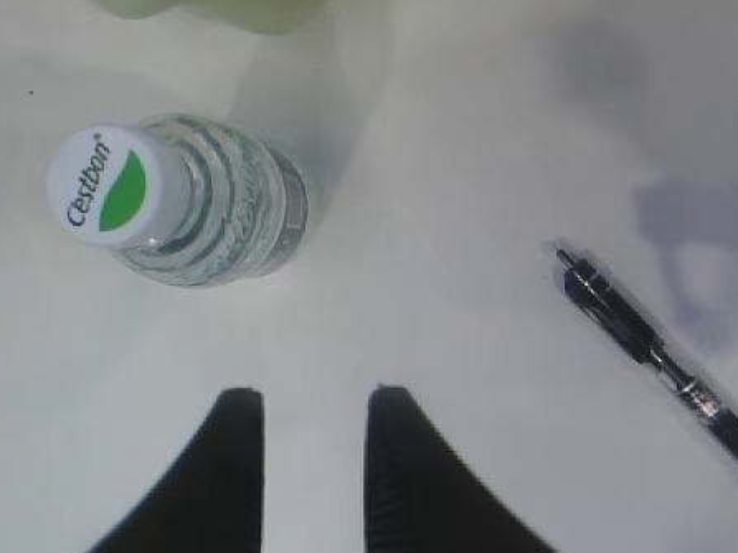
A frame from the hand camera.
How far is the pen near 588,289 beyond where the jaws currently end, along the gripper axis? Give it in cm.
21.6
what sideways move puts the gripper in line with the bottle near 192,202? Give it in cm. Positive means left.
3.2
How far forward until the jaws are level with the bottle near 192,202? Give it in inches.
4.3
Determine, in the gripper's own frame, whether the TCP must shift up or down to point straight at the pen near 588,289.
down
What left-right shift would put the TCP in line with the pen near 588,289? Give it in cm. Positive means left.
-12.0
